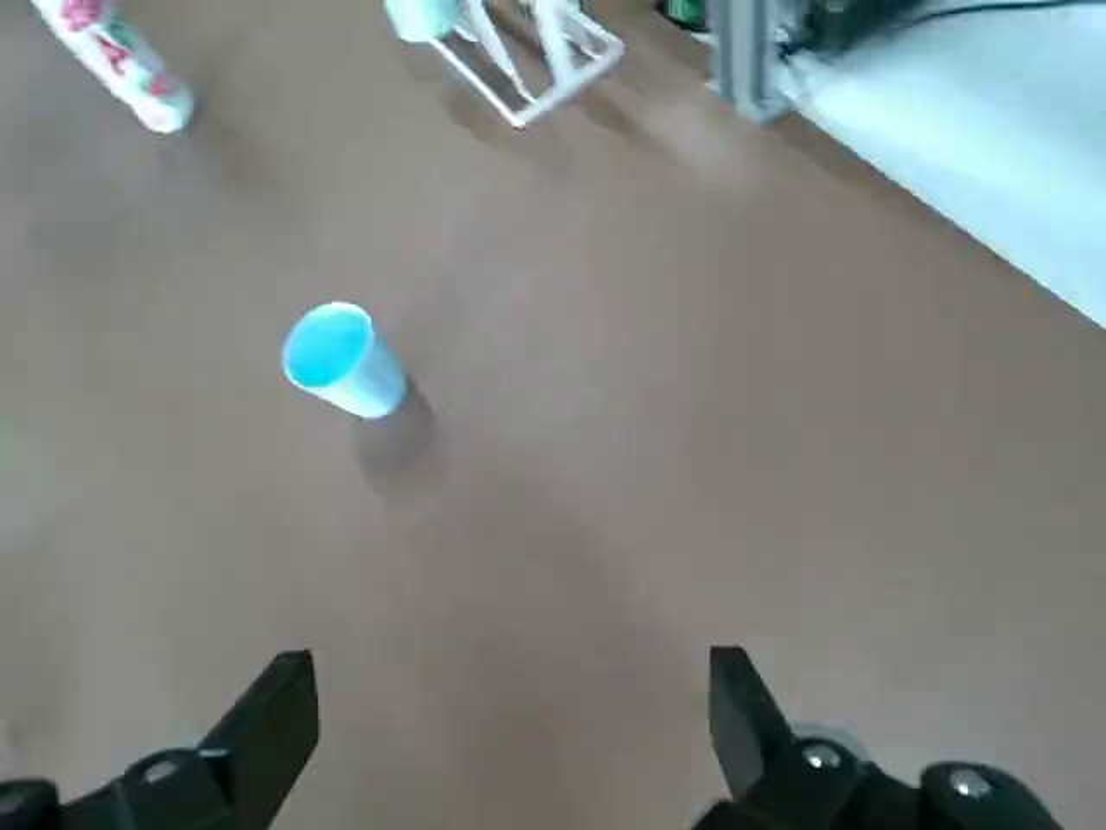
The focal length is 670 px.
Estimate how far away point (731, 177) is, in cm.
57.9
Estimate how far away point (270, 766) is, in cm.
11.6
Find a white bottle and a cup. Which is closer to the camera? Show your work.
White bottle: at (116, 56), depth ~ 73.4 cm
Cup: at (363, 372), depth ~ 51.3 cm
Compare the depths: 51.3 < 73.4
Closer: cup
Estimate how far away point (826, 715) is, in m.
0.408
